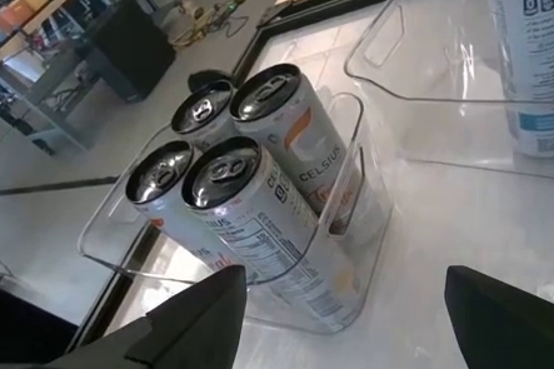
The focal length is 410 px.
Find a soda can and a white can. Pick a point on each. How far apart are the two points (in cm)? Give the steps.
Soda can: pixel (278, 110), depth ~ 24.4 cm
White can: pixel (539, 11), depth ~ 22.8 cm
Offset across the image ~ 15.9 cm
Depth offset = 24.4 - 22.8 = 1.6 cm
Total distance = sqrt(offset across the image**2 + depth offset**2) = sqrt(15.9**2 + 1.6**2) = 16.0 cm
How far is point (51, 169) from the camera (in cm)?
355.8
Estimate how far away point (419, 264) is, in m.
0.321
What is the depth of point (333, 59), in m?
0.574
